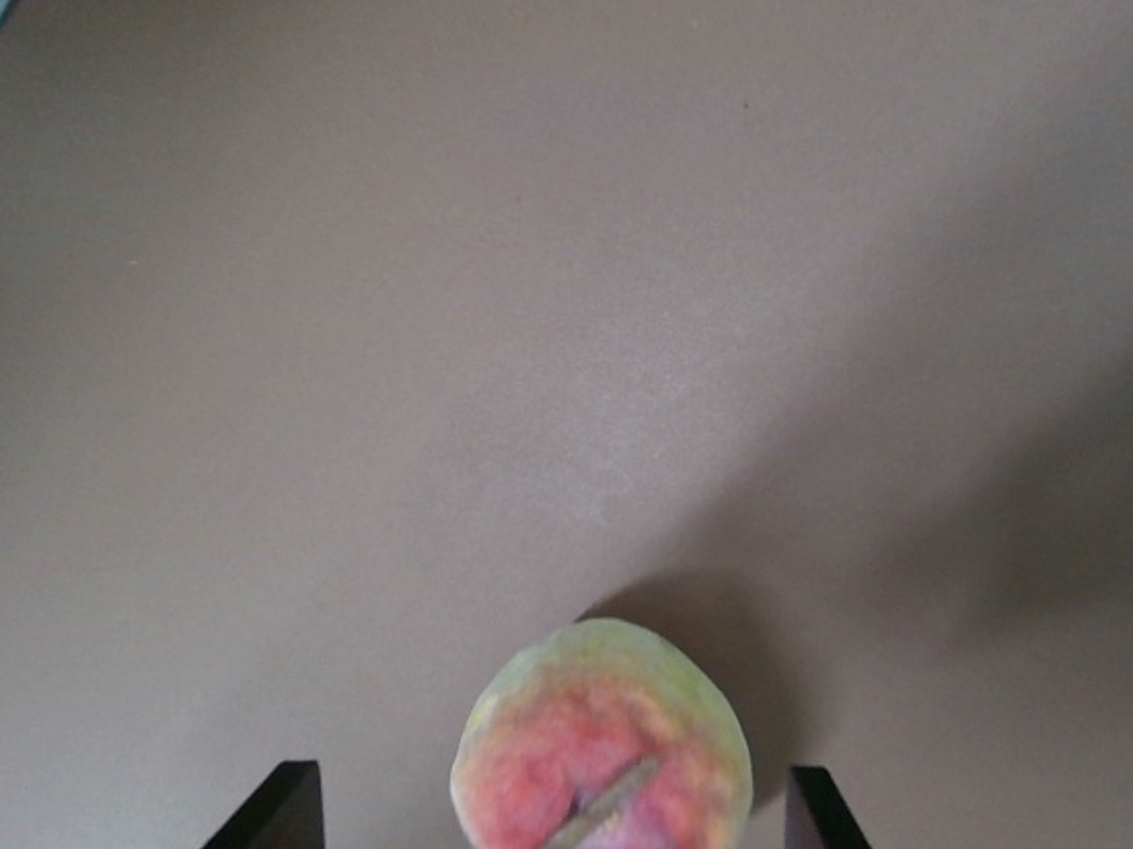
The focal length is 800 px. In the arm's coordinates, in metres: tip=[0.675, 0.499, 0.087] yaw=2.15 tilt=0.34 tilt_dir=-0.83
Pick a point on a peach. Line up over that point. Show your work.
Peach: pixel (601, 769)
Spot straight below the gripper: (607, 724)
Error right in the picture ~ -0.001 m
Error up in the picture ~ -0.011 m
Picture right, in the arm's axes = (cos(yaw), sin(yaw)) = (cos(2.15), sin(2.15)) = (-0.547, 0.837)
Picture up, in the arm's axes = (-sin(yaw), cos(yaw)) = (-0.837, -0.547)
Move = error right * picture right + error up * picture up = -0.001 * (-0.547, 0.837) + (-0.011) * (-0.837, -0.547) = (0.010, 0.005) m
Target = tip + move = (0.675, 0.499) + (0.010, 0.005) = (0.685, 0.504) m
Length of the move = sqrt(0.010**2 + 0.005**2) = 0.011 m
Lined up before moving (within 0.02 m)? 0.011 < 0.02, so yes
